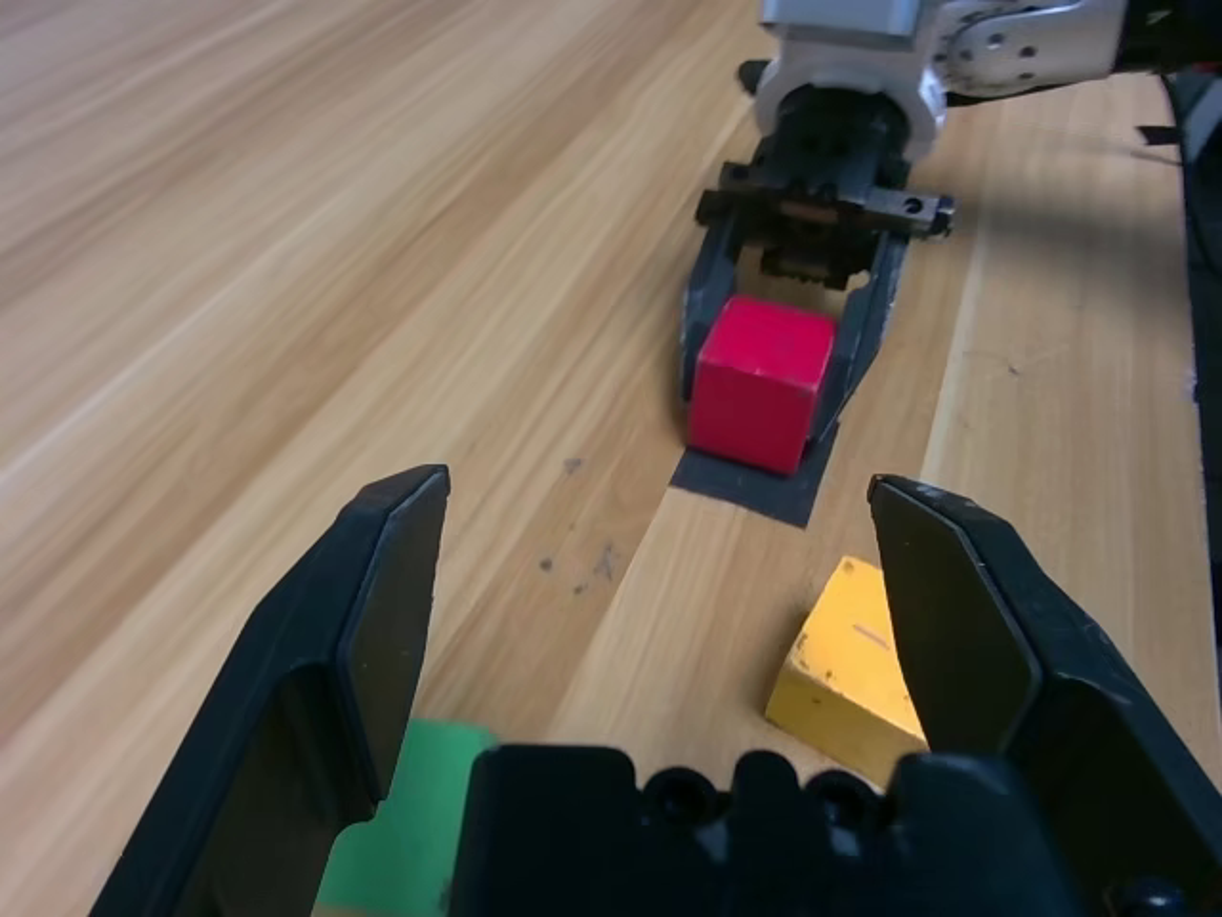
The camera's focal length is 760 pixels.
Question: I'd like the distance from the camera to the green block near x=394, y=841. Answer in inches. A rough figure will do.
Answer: About 6 in

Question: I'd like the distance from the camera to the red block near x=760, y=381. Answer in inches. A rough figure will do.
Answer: About 10 in

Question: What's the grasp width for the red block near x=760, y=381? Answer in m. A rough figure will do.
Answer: About 0.04 m

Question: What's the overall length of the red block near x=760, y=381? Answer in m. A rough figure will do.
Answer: About 0.06 m

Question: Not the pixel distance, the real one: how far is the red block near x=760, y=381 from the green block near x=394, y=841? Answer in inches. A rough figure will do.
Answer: About 6 in

